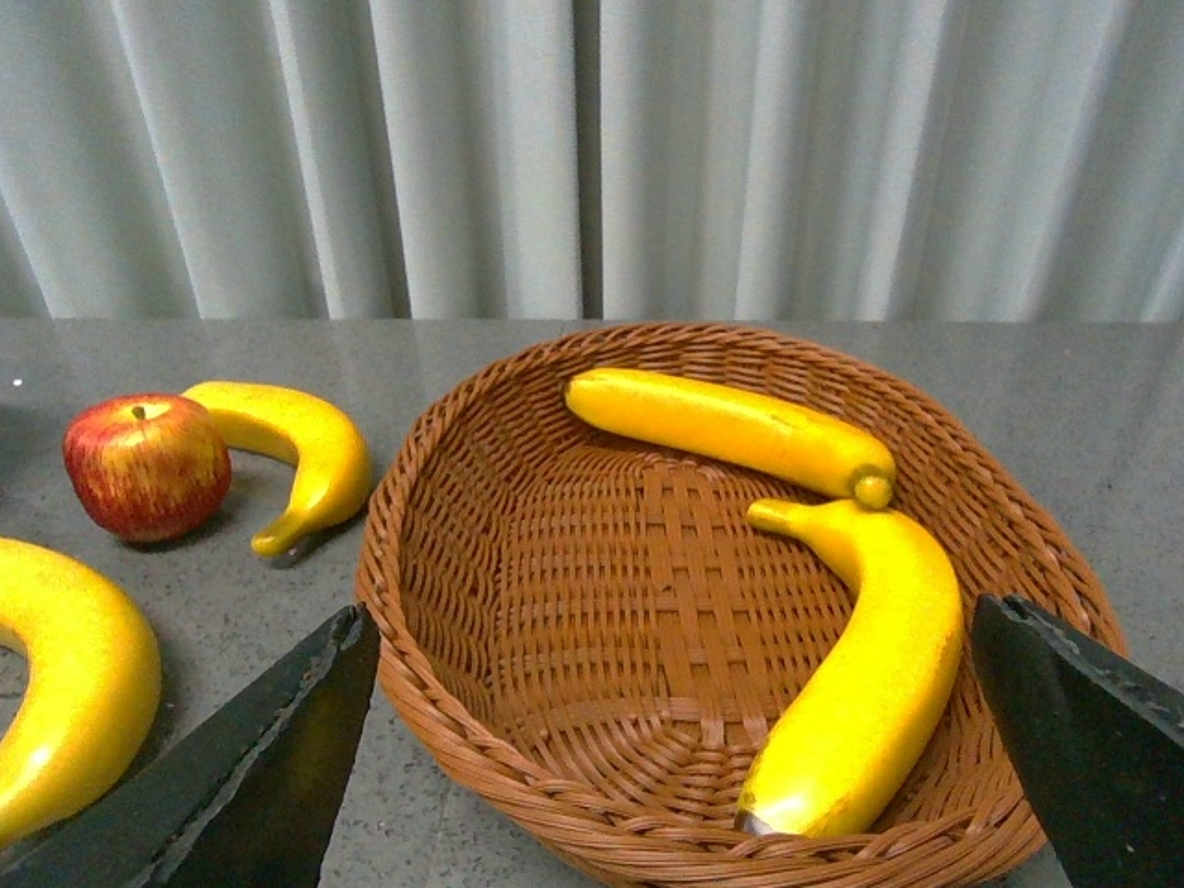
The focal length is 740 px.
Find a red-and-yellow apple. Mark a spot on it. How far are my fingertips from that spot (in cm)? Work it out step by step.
Where the fingertips would meet: at (650, 618), depth: about 10.0 cm
Red-and-yellow apple: at (145, 454), depth: about 34.1 cm
Ahead = object depth - fingertip depth = 34.1 - 10.0 = 24.1 cm
Right of the fingertips: about -21.7 cm
Down from the fingertips: about -2.2 cm
Total distance = sqrt(ahead^2 + right^2 + down^2) = sqrt(24.1^2 + (-21.7)^2 + (-2.2)^2) = 32.5 cm
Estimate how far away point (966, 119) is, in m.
0.595
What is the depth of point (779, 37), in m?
0.548
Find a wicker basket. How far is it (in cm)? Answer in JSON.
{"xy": [598, 646], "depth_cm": 29.4}
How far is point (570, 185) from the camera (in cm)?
60.7
